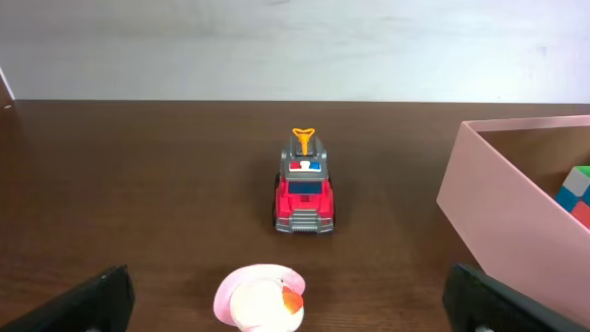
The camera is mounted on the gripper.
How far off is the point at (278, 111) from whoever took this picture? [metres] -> roughly 0.588 m
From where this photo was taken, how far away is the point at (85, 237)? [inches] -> roughly 13.3 in
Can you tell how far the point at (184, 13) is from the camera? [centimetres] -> roughly 55.0 cm
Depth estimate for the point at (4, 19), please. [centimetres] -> roughly 56.5 cm
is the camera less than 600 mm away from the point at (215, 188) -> yes
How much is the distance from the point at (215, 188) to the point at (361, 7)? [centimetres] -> roughly 37.8 cm
